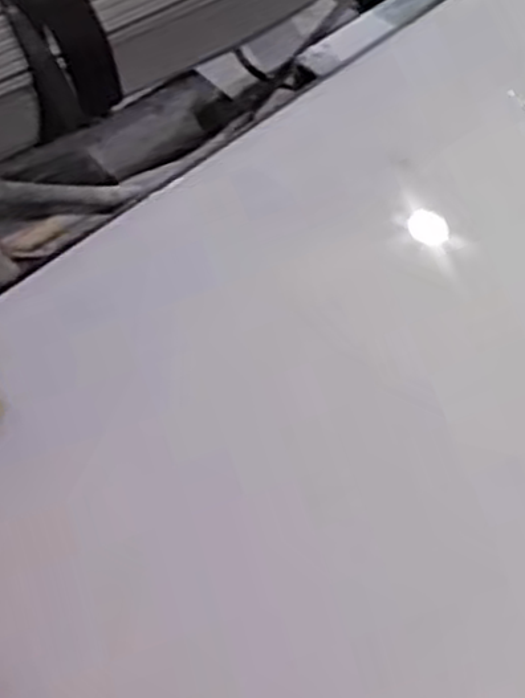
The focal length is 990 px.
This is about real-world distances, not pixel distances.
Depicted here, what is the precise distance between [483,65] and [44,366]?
1.514 feet

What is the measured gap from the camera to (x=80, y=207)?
0.886 meters

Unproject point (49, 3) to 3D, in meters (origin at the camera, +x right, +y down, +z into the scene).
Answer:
(-0.218, -0.351, 0.982)

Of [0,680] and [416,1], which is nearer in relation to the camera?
[0,680]

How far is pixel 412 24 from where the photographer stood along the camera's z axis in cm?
88.2

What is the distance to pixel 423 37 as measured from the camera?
870mm

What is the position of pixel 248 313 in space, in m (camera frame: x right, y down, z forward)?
(-0.010, -0.027, 0.745)

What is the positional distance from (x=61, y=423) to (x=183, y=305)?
0.392 feet

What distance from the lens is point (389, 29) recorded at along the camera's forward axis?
2.883ft

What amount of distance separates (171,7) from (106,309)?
1.427 feet

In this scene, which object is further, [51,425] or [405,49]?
[405,49]

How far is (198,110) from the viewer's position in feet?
4.321

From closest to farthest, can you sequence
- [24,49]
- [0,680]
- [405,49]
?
[0,680] → [405,49] → [24,49]

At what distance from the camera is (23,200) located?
0.815 meters

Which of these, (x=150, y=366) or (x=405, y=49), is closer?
(x=150, y=366)

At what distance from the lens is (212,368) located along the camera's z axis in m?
0.736

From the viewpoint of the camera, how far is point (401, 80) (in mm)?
839

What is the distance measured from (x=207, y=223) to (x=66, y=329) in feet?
0.425

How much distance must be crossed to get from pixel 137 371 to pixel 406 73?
0.354 meters

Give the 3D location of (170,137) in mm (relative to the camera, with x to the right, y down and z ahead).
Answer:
(-123, -282, 1302)

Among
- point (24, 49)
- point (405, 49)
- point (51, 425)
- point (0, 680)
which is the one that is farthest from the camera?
point (24, 49)

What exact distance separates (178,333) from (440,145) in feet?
0.884

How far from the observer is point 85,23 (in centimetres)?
98.0
